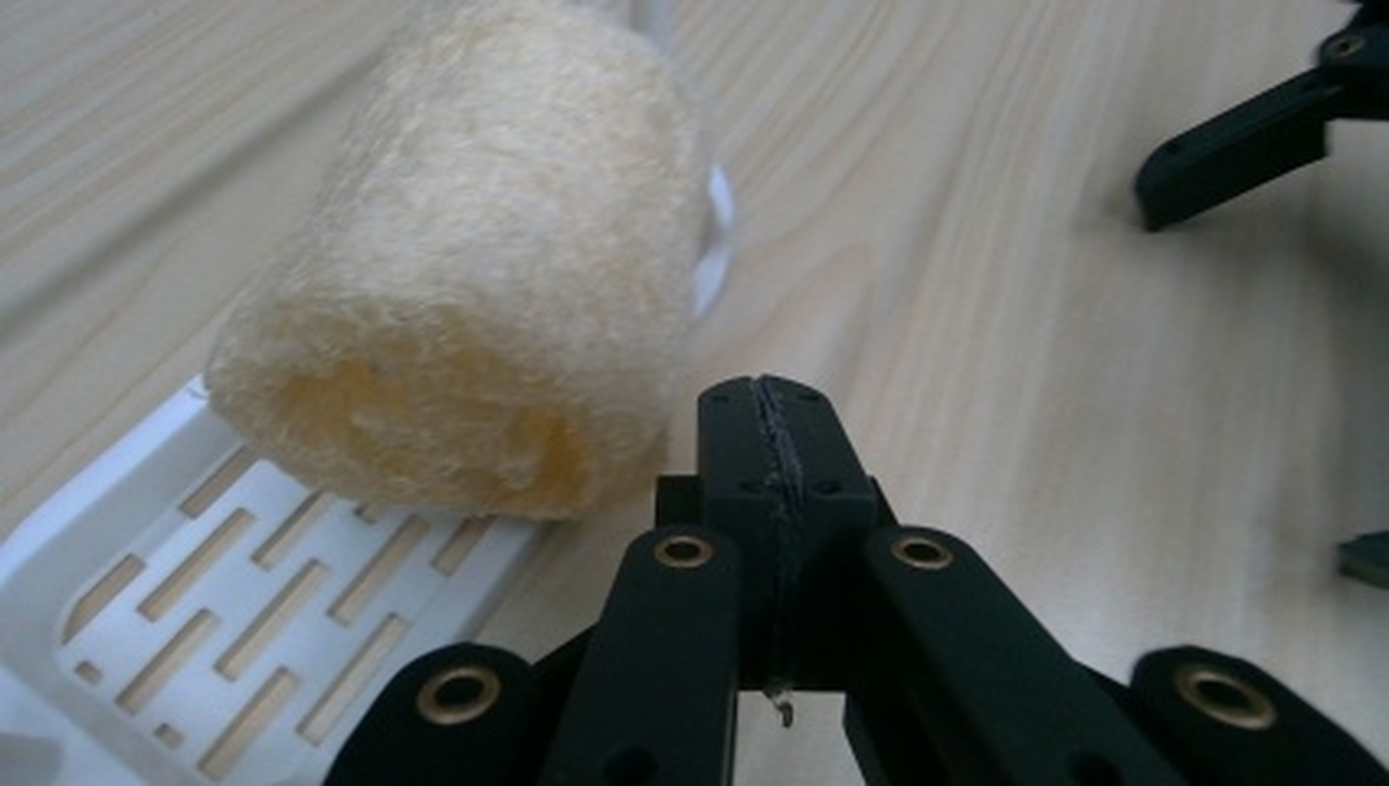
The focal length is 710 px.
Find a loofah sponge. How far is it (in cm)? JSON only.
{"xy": [447, 365], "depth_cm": 8.8}
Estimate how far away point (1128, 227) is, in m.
0.19
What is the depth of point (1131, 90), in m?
0.23
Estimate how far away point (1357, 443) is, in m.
0.16
